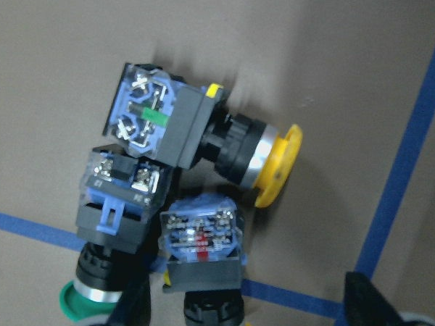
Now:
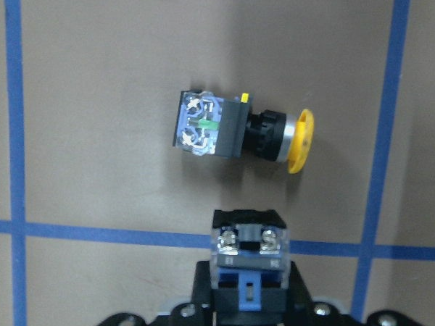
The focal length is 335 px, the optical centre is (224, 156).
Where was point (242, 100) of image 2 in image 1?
[208, 93]
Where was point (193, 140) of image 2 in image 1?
[130, 134]
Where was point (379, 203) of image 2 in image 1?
[374, 260]
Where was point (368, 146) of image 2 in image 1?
[376, 184]
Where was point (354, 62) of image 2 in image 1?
[380, 67]
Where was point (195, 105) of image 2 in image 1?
[142, 86]
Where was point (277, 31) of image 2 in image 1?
[281, 4]
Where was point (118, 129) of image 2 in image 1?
[54, 99]
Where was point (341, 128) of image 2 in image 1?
[343, 153]
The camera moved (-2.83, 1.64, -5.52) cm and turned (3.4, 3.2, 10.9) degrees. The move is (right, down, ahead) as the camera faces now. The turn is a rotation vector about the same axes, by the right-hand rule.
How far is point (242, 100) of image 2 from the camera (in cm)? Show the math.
Match in image 1: (208, 93)
Lens distortion: small
Without the rotation = (208, 93) rotated by (-3.4, -3.2, -10.9) degrees = (180, 119)
Shift in x = 180 - 242 = -62 px
Pixels from centre = 180 - 224 = -44 px
Depth = (focal length × move right - pixels from centre × move ahead) / shift = (335 × (-2.83) - (-44) × (-5.52)) / (-62) = (-948.05 - 242.88) / (-62) = -1190.93 / (-62) = 19.2 cm
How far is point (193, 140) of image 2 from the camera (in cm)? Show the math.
Match in image 1: (130, 134)
Lens distortion: small
Without the rotation = (130, 134) rotated by (-3.4, -3.2, -10.9) degrees = (109, 174)
Shift in x = 109 - 193 = -84 px
Pixels from centre = 109 - 224 = -115 px
Depth = (focal length × move right - pixels from centre × move ahead) / shift = (335 × (-2.83) - (-115) × (-5.52)) / (-84) = (-948.05 - 634.8) / (-84) = -1582.85 / (-84) = 18.8 cm
